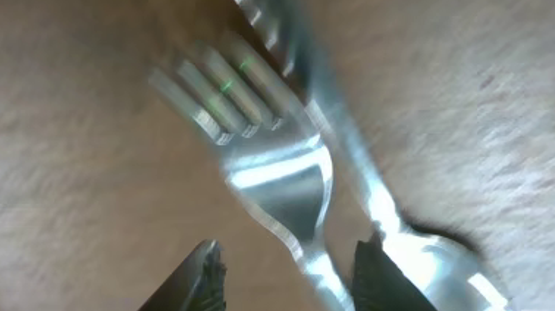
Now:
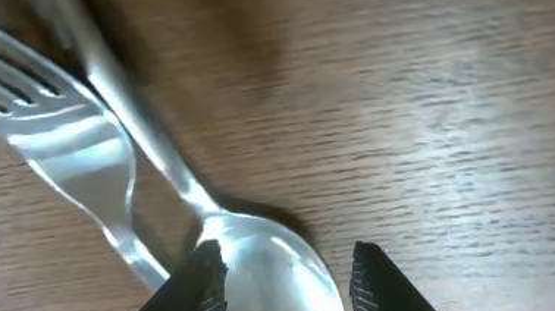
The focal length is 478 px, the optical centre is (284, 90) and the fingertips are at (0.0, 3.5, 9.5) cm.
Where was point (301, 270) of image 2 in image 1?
[477, 294]
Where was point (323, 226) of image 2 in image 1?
[498, 250]
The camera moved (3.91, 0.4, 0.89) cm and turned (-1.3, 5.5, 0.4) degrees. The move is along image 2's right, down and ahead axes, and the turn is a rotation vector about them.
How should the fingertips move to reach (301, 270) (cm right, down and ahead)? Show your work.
Match in image 1: (477, 294)
Lens distortion: small
Without the rotation = (477, 294) rotated by (1.3, -5.5, -0.4) degrees = (425, 274)
Disparity in x = 425 - 301 = 124 px
Pixels from centre = 425 - 284 = 141 px
Depth = (focal length · move right - pixels from centre · move ahead) / disparity = (478 · 3.91 - 141 · 0.89) / 124 = (1868.98 - 125.49) / 124 = 1743.49 / 124 = 14.1 cm
Right of the camera = (x - centre x) · depth / focal length = (301 - 284) · 14.1 / 478 = 0.5 cm
Down from the camera = (y - centre y) · depth / focal length = (270 - 90) · 14.1 / 478 = 5.3 cm
From the fingertips = (right, down, depth) - fingertips = (0.5, 5.3, 14.1) - (0.0, 3.5, 9.5) = (0.5, 1.8, 4.6) cm
Between the fingers? no
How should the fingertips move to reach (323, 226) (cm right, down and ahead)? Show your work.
Match in image 1: (498, 250)
Lens distortion: small
Without the rotation = (498, 250) rotated by (1.3, -5.5, -0.4) degrees = (445, 231)
Disparity in x = 445 - 323 = 122 px
Pixels from centre = 445 - 284 = 161 px
Depth = (focal length · move right - pixels from centre · move ahead) / disparity = (478 · 3.91 - 161 · 0.89) / 122 = (1868.98 - 143.29) / 122 = 1725.69 / 122 = 14.1 cm
Right of the camera = (x - centre x) · depth / focal length = (323 - 284) · 14.1 / 478 = 1.2 cm
Down from the camera = (y - centre y) · depth / focal length = (226 - 90) · 14.1 / 478 = 4.0 cm
From the fingertips = (right, down, depth) - fingertips = (1.2, 4.0, 14.1) - (0.0, 3.5, 9.5) = (1.2, 0.5, 4.6) cm
Between the fingers? no
